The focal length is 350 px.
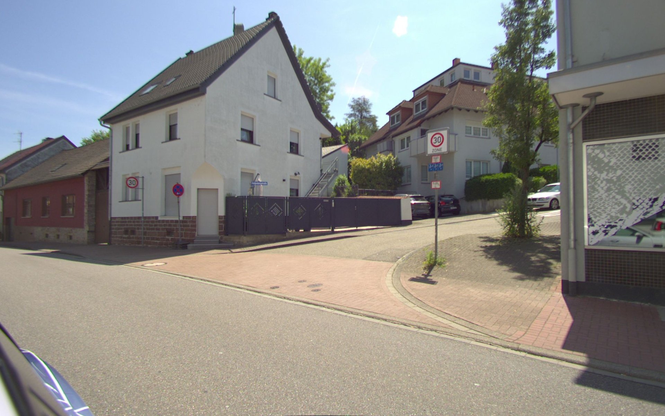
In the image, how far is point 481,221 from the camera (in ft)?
58.7

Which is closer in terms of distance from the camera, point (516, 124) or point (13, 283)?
point (13, 283)

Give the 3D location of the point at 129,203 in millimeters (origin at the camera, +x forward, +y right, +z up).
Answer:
(19034, -10905, 167)

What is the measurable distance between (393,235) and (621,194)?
1001 centimetres

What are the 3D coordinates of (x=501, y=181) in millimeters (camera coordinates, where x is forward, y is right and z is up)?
(21250, 10703, 1487)

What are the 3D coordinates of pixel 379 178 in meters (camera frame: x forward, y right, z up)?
(25.98, 3.90, 2.10)

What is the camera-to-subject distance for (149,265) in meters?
11.8

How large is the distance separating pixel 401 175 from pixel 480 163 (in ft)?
18.7

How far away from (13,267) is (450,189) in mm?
23181

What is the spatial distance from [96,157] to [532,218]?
92.9 feet

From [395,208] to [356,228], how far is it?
8.19 feet

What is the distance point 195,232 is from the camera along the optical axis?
15884 millimetres

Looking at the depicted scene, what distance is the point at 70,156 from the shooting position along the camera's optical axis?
107 feet

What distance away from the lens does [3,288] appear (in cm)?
745

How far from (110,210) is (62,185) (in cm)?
741

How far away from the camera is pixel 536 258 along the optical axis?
8.76 m

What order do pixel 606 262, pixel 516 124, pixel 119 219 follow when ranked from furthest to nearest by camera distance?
1. pixel 119 219
2. pixel 516 124
3. pixel 606 262

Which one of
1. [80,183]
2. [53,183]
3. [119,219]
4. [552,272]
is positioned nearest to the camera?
[552,272]

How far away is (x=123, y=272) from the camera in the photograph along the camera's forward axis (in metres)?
10.2

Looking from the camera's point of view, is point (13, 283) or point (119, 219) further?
point (119, 219)

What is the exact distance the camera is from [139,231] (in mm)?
18441

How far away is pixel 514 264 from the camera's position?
8341mm

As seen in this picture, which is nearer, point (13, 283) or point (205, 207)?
point (13, 283)
